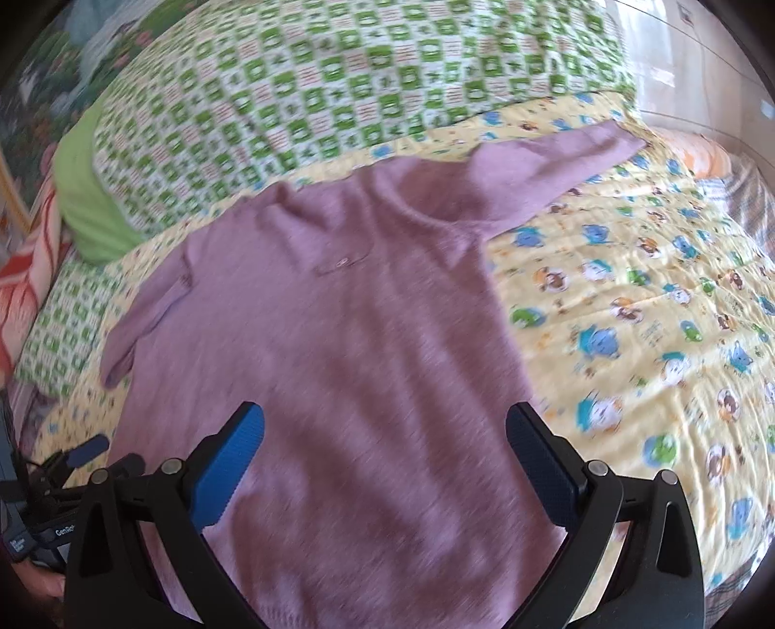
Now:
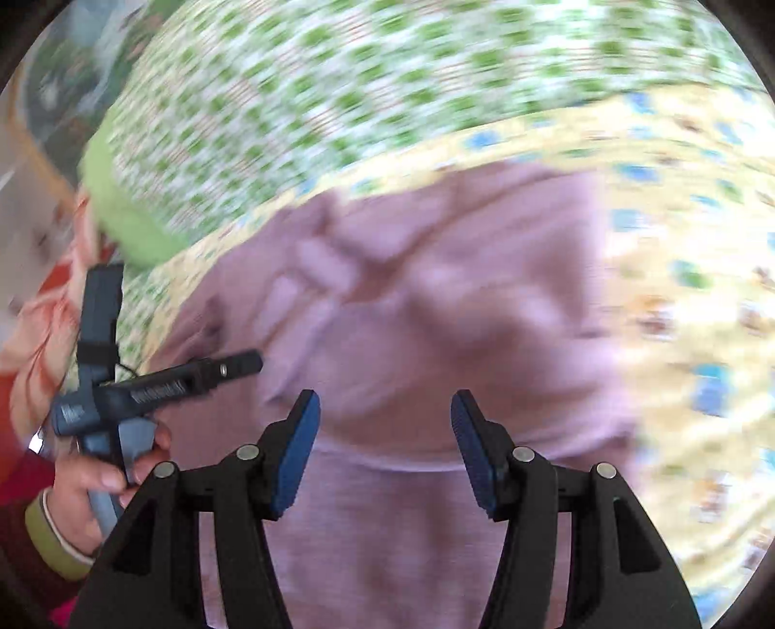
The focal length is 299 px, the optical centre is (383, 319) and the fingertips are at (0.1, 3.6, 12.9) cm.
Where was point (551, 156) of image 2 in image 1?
[428, 154]
